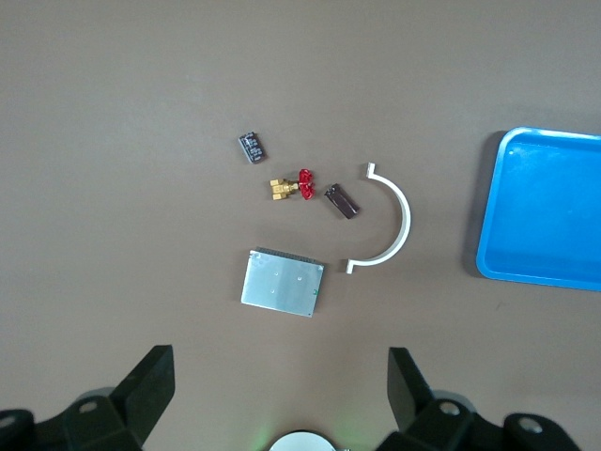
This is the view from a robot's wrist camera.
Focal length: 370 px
> Would a 16cm slot accommodate the grey metal box widthwise? (Y/N)
Y.
> How far is the white curved bracket at (406, 218) to the tray at (545, 209)?
25.8cm.
> Measure the straight-line distance from the red-handled valve at (296, 185) to the grey metal box at (283, 282).
17.0cm.
